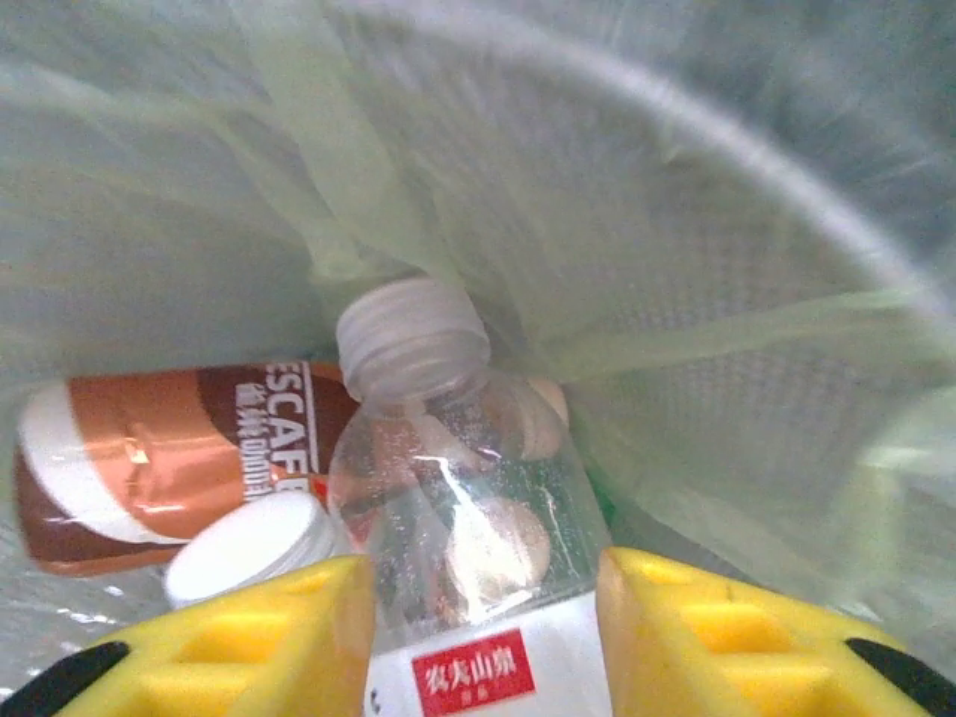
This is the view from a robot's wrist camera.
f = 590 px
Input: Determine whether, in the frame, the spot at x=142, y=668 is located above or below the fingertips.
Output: below
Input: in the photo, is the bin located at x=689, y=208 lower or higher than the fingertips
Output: higher
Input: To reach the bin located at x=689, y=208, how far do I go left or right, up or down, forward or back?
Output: right 2.5 cm, up 5.8 cm, forward 0.4 cm
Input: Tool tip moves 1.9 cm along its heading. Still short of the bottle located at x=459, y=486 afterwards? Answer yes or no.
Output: yes
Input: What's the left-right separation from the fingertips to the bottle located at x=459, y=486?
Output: left 0.5 cm
